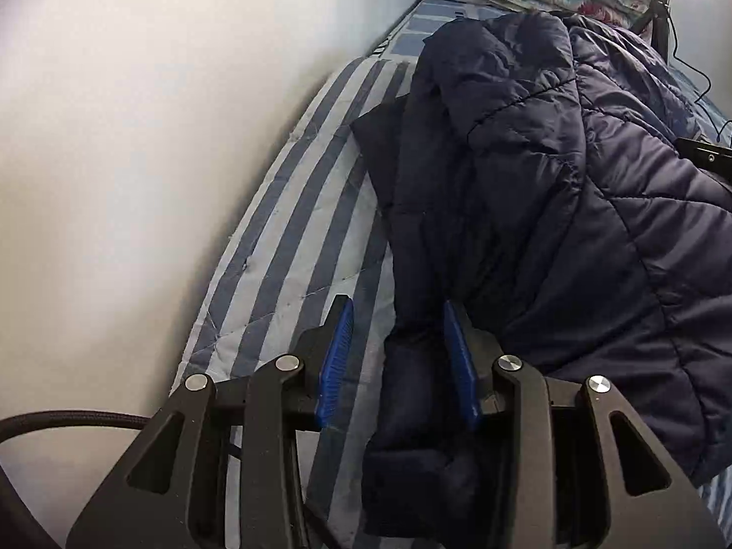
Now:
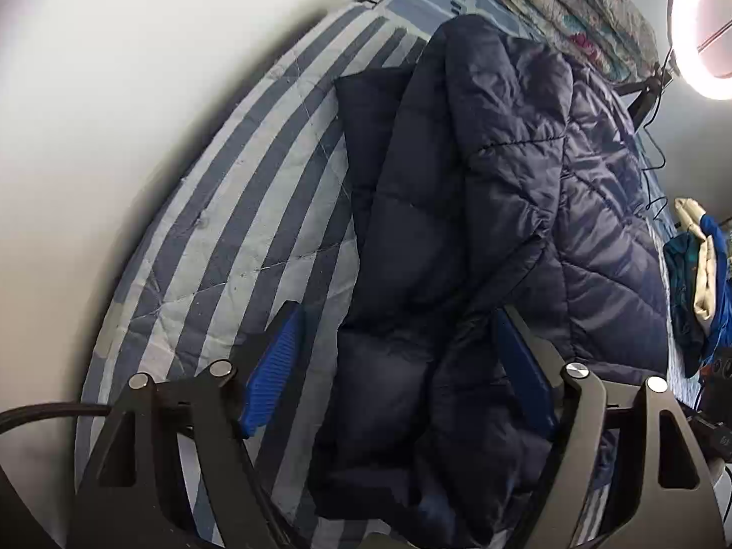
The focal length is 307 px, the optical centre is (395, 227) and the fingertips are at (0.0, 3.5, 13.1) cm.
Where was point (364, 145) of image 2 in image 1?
[385, 167]
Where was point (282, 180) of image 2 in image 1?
[317, 219]
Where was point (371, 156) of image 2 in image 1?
[389, 176]
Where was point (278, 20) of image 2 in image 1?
[286, 94]
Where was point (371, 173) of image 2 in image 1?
[390, 190]
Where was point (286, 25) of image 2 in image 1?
[298, 98]
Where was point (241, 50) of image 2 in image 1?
[259, 127]
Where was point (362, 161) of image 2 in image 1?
[386, 181]
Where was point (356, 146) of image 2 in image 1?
[377, 173]
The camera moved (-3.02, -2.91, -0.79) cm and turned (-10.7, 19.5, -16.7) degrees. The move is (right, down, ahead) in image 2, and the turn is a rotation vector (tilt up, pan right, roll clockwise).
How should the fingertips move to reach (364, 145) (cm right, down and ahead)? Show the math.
In image 1: (385, 167)
Lens distortion: small
Without the rotation = (385, 167) rotated by (10.7, -19.5, 16.7) degrees = (302, 82)
Shift in y = 82 - 145 = -63 px
Pixels from centre = 82 - 227 = -145 px
Depth = (focal length * move down - pixels from centre * move ahead) / shift = (307 * (-2.91) - (-145) * (-0.79)) / (-63) = (-893.37 - 114.55) / (-63) = -1007.92 / (-63) = 16.0 cm
Right of the camera: about -1.7 cm
Down from the camera: about -4.4 cm
Offset = (right, down, depth) - fingertips = (-1.7, -4.4, 16.0) - (0.0, 3.5, 13.1) = (-1.7, -7.9, 2.9) cm
Between the fingers? no
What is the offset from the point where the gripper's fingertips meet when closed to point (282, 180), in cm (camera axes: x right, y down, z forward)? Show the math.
In image 1: (317, 219)
Lens distortion: small
Without the rotation = (317, 219) rotated by (10.7, -19.5, 16.7) degrees = (203, 111)
Shift in x = 203 - 282 = -79 px
Pixels from centre = 203 - 395 = -192 px
Depth = (focal length * move right - pixels from centre * move ahead) / shift = (307 * (-3.02) - (-192) * (-0.79)) / (-79) = (-927.14 - 151.68) / (-79) = -1078.82 / (-79) = 13.7 cm
Right of the camera: about -5.3 cm
Down from the camera: about -2.2 cm
Offset = (right, down, depth) - fingertips = (-5.3, -2.2, 13.7) - (0.0, 3.5, 13.1) = (-5.3, -5.7, 0.6) cm
Between the fingers? no
